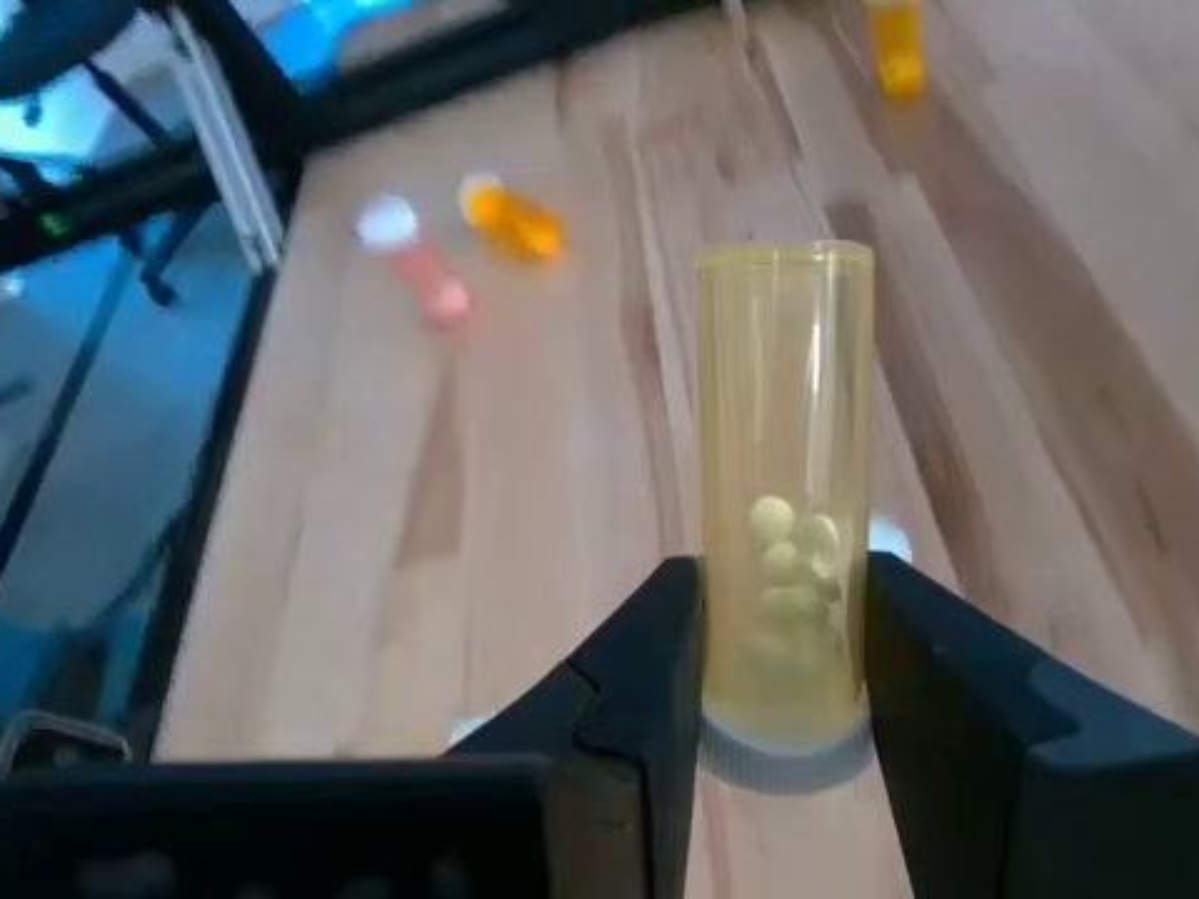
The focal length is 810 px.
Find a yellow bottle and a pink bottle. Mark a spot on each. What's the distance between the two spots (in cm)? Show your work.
Yellow bottle: pixel (523, 228), depth ≈ 42.0 cm
Pink bottle: pixel (395, 240), depth ≈ 36.7 cm
Offset across the image ≈ 5.0 cm
Depth offset = 42.0 − 36.7 = 5.3 cm
Total distance = √(offset across the image² + depth offset²) = √(5.0² + 5.3²) = 7.3 cm
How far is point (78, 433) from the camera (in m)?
1.881
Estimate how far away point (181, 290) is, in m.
2.110
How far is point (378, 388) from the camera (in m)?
0.401
